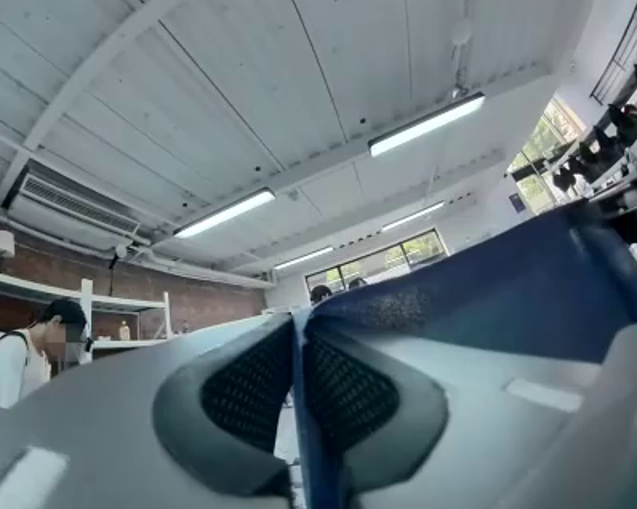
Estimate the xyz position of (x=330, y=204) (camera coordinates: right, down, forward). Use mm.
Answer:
(188, -757, 3596)

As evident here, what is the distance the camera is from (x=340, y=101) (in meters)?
1.774

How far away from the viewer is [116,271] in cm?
258.8

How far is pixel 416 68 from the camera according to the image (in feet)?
5.269

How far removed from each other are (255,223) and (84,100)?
2.638 meters

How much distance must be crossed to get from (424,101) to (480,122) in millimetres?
1291

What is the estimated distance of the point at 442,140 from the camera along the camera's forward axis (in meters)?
2.808

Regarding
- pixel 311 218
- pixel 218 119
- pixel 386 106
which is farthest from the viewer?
pixel 311 218

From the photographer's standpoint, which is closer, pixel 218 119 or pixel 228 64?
pixel 228 64

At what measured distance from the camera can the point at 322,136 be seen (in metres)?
2.138

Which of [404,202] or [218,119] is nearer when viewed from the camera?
[218,119]

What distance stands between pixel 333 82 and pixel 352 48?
0.307 m

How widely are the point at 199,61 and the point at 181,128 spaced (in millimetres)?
606

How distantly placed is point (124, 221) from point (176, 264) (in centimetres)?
121.3

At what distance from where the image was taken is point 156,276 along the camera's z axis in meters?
3.252

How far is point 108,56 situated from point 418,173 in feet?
12.816

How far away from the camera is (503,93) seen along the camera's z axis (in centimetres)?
190.5

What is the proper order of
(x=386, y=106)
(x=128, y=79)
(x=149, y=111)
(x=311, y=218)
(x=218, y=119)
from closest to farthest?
(x=128, y=79), (x=149, y=111), (x=218, y=119), (x=386, y=106), (x=311, y=218)

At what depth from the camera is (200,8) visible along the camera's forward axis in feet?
2.566

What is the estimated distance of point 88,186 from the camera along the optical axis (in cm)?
148.9

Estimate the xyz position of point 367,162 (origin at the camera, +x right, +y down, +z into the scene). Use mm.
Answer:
(623, -1117, 2807)

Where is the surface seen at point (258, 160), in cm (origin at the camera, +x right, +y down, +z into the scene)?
(-59.0, -91.3, 219.1)
